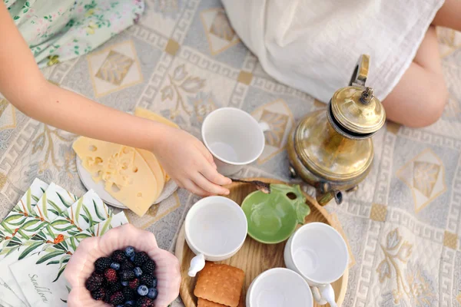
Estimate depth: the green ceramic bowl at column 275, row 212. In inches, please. About 37 inches
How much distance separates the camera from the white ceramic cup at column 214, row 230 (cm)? About 91 centimeters
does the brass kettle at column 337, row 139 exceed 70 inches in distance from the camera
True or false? False
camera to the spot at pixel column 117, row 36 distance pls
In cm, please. About 106 centimeters
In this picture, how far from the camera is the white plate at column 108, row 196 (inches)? About 36 inches
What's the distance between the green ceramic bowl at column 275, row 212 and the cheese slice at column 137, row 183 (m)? About 0.21 meters
